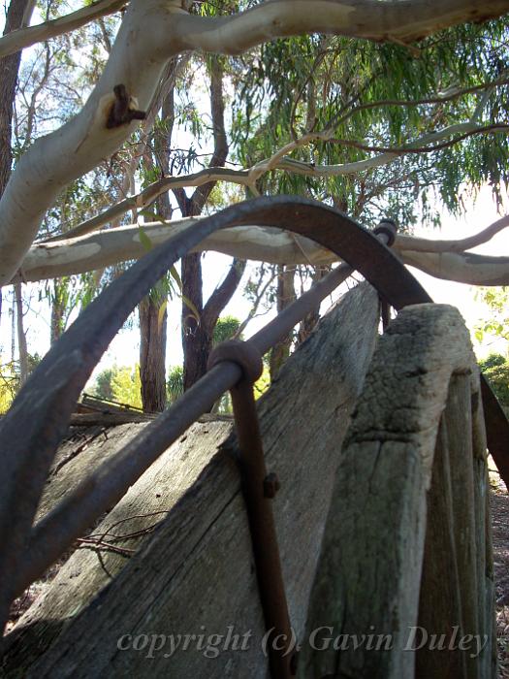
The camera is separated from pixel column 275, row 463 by 5.0 feet.
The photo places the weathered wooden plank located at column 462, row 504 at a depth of 4.7 feet.
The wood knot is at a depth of 7.9 feet.
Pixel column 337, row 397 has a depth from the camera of 5.2 feet.
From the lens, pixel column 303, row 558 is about 5.0 feet away.
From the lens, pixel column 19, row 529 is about 3.9 feet away.
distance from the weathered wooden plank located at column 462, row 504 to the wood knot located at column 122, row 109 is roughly 4.6 feet
